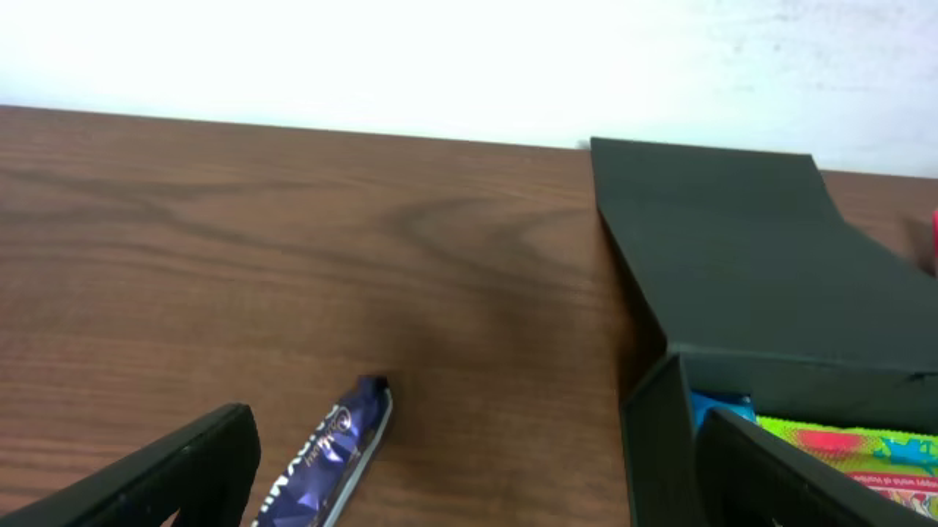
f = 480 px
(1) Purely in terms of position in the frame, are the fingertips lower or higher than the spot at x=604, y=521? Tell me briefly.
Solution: In the frame, the fingertips appear higher than the spot at x=604, y=521.
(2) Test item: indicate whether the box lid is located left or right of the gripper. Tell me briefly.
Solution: Easy: right.
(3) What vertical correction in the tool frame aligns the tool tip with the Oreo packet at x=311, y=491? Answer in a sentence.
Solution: You need 13.1 centimeters down.
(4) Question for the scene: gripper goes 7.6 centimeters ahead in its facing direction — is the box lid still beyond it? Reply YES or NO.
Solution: YES
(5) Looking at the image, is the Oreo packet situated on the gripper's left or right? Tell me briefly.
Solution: The Oreo packet? left.
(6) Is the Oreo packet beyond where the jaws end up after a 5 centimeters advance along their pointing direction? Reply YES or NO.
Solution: YES
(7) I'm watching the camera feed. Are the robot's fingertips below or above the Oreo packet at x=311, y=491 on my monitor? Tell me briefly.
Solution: The robot's fingertips appear above the Oreo packet at x=311, y=491 in the picture.
